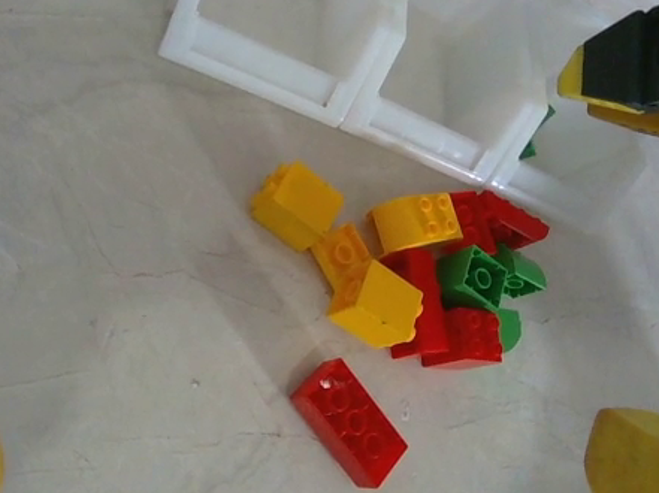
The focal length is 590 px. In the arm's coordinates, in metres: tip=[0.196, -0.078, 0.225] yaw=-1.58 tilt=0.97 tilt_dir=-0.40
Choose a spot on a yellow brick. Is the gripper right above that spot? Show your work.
Yellow brick: pixel (298, 206)
Going straight down, the gripper lands at: (59, 465)
Offset right in the picture: about 0.105 m
Offset up in the picture: about 0.137 m
Picture right, in the arm's axes = (cos(yaw), sin(yaw)) = (cos(-1.58), sin(-1.58)) = (-0.009, -1.000)
Picture up, in the arm's axes = (-sin(yaw), cos(yaw)) = (1.000, -0.009)
Move = offset right * picture right + offset up * picture up = 0.105 * (-0.009, -1.000) + 0.137 * (1.000, -0.009) = (0.136, -0.106) m
Target = tip + move = (0.196, -0.078) + (0.136, -0.106) = (0.332, -0.184) m
Distance to move = sqrt(0.136^2 + (-0.106)^2) = 0.172 m
Lined up (within 0.02 m)? 0.172 >= 0.02, so no
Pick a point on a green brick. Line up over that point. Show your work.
Green brick: pixel (469, 274)
Going straight down, the gripper lands at: (59, 465)
Offset right in the picture: about 0.228 m
Offset up in the picture: about 0.115 m
Picture right, in the arm's axes = (cos(yaw), sin(yaw)) = (cos(-1.58), sin(-1.58)) = (-0.009, -1.000)
Picture up, in the arm's axes = (-sin(yaw), cos(yaw)) = (1.000, -0.009)
Move = offset right * picture right + offset up * picture up = 0.228 * (-0.009, -1.000) + 0.115 * (1.000, -0.009) = (0.113, -0.229) m
Target = tip + move = (0.196, -0.078) + (0.113, -0.229) = (0.309, -0.307) m
Distance to move = sqrt(0.113^2 + (-0.229)^2) = 0.255 m
Lined up before moving (within 0.02 m)? 0.255 >= 0.02, so no
